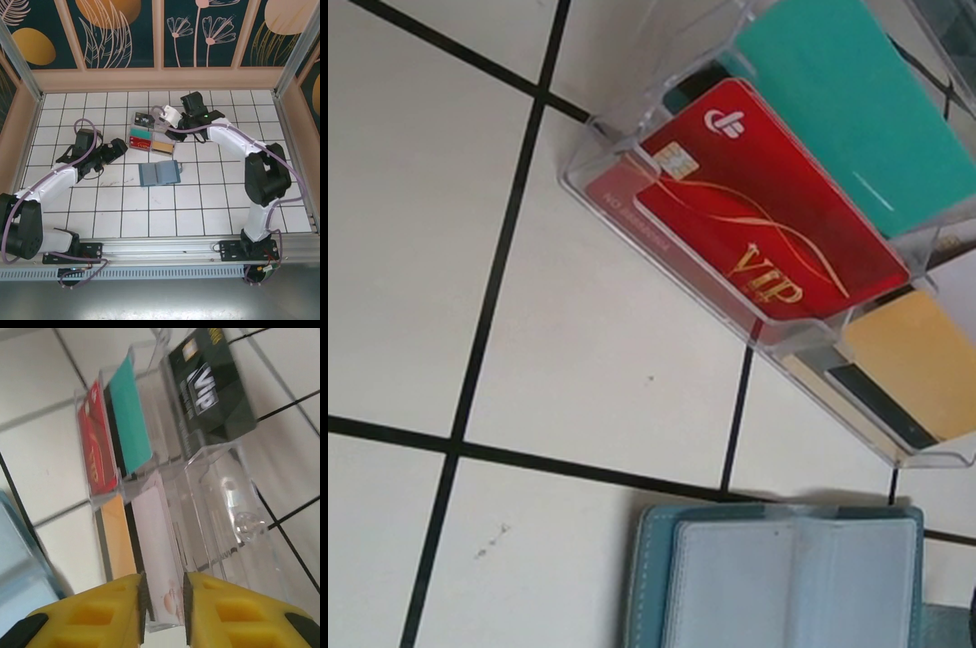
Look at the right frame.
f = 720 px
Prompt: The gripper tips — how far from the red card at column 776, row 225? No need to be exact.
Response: 14 cm

